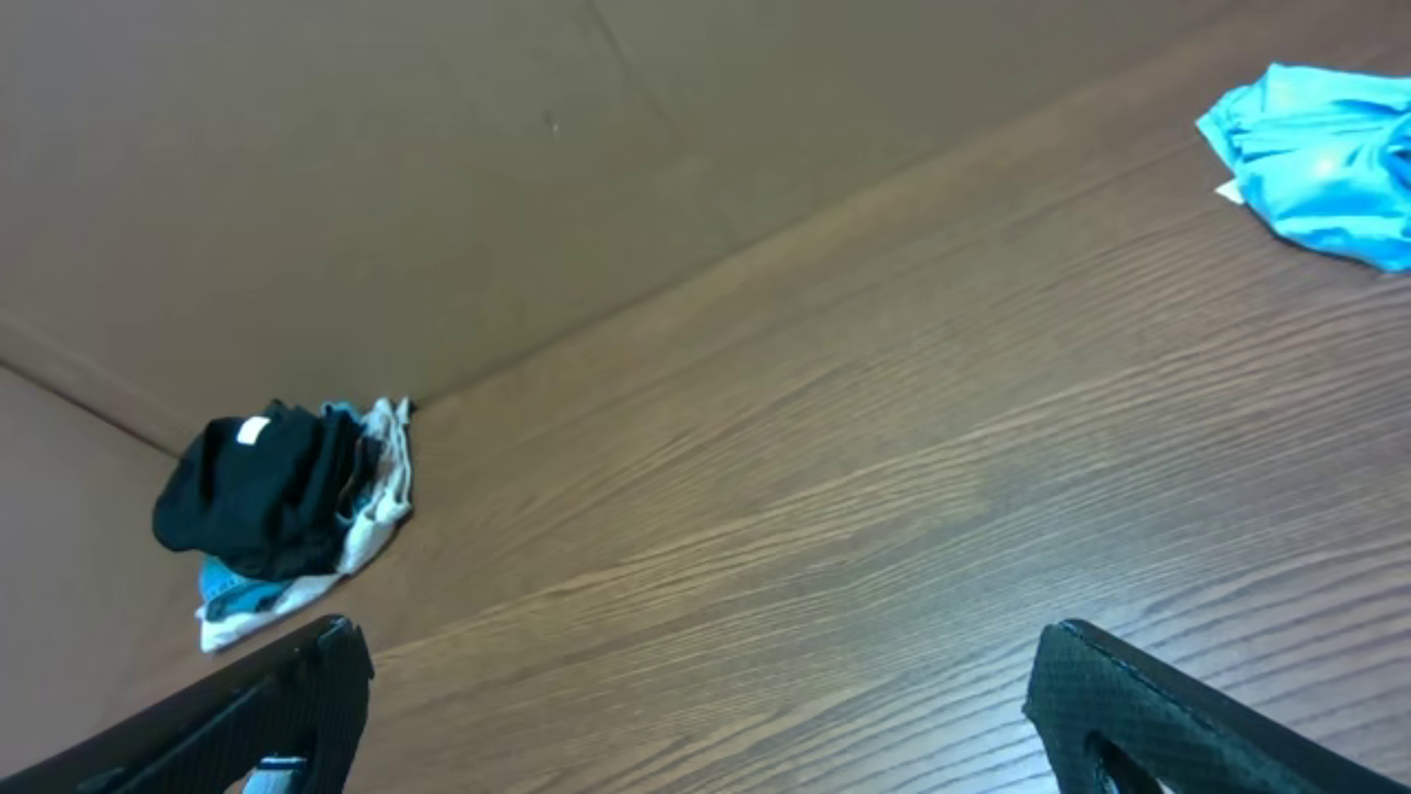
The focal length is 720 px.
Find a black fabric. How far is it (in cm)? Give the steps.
Pixel: (248, 503)
Endpoints: (235, 570), (292, 409)
Span in the image = sqrt((292 - 235)**2 + (570 - 409)**2) = 171 px
Real span ~ 19.0 cm
Distance from the camera = focal length * real span / span in the image = 720 * 19.0 / 171 = 80.0 cm
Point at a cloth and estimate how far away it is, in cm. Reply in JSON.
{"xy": [1306, 131], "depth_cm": 53.0}
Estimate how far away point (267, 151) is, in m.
0.738
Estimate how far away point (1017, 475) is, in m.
0.495
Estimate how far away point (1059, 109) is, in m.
0.733
